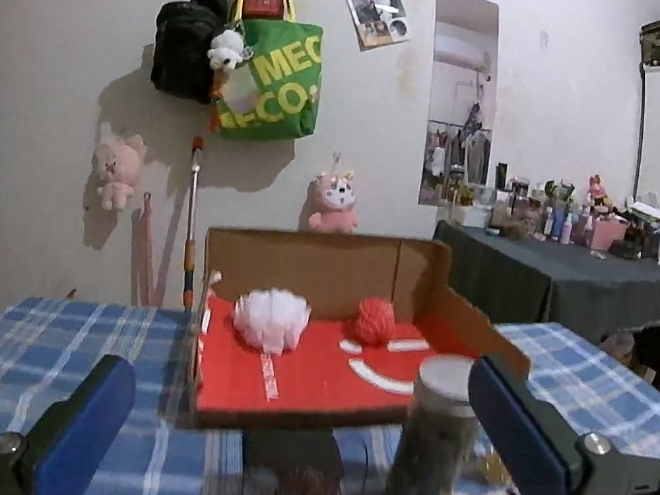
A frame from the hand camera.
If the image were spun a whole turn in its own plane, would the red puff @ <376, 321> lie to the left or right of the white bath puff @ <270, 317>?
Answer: Right
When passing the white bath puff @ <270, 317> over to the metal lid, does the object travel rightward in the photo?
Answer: Yes
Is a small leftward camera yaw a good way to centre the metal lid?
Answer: No
